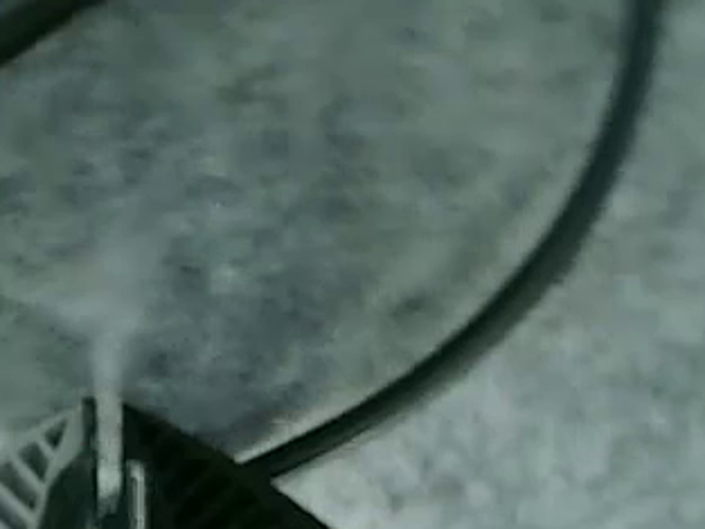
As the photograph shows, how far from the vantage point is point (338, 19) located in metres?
0.102

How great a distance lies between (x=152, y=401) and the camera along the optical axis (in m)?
0.116

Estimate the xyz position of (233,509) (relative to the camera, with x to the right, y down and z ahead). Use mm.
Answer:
(-12, 24, 99)

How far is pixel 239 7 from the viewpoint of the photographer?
100mm

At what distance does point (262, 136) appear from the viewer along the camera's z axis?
105mm

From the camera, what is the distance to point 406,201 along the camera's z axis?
4.39 inches

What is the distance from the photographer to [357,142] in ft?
0.353

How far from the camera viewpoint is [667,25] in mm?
109

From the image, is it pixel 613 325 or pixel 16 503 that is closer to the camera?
pixel 16 503

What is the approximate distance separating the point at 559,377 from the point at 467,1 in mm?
47

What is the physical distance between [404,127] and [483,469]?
46 mm

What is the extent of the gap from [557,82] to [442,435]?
0.144 ft

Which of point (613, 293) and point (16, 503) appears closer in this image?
point (16, 503)

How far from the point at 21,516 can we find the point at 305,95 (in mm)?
51

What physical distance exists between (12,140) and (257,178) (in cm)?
2.6

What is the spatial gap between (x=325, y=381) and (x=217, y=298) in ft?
0.056

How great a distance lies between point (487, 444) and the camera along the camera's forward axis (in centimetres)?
12.7

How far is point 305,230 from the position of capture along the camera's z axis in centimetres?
11.0

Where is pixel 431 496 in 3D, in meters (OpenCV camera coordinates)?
(0.010, 0.029, 0.129)

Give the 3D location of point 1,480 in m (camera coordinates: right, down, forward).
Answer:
(-0.036, 0.022, 0.101)

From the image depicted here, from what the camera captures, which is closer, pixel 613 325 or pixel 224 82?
pixel 224 82
